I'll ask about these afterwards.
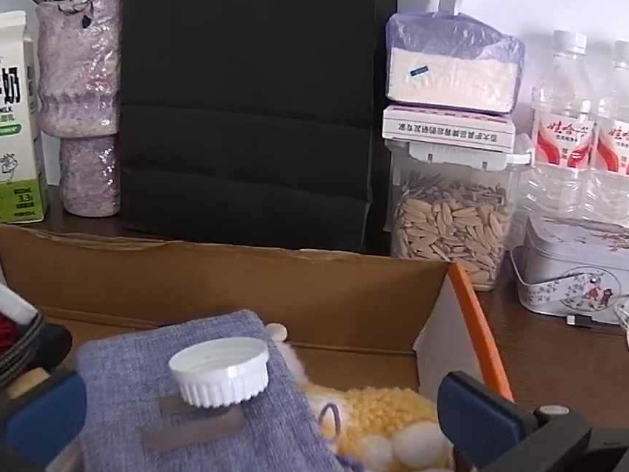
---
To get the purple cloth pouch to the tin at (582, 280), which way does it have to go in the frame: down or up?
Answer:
up
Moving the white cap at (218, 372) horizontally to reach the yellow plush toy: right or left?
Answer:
right
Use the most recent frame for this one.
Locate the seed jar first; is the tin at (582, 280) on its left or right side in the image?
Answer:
right
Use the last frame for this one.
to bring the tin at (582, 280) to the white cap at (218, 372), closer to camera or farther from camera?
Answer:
closer
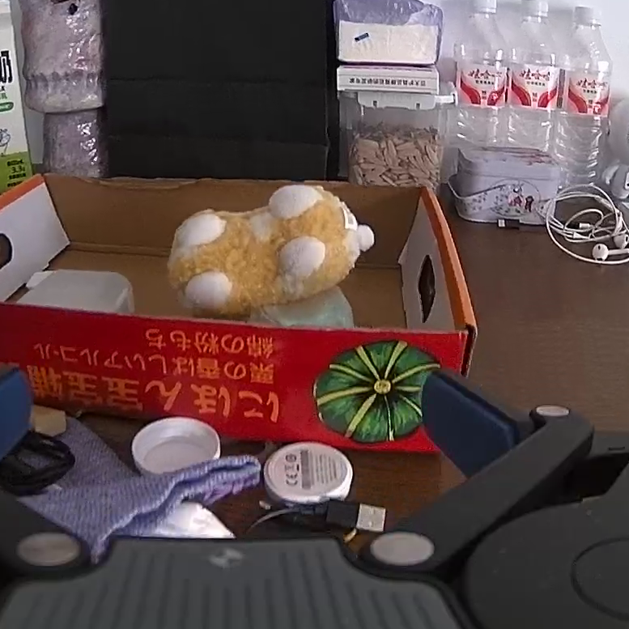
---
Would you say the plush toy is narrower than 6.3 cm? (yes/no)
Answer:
Yes
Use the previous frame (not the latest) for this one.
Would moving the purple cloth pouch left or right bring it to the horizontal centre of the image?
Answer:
right
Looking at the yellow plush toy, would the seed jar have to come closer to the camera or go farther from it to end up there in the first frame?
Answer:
closer
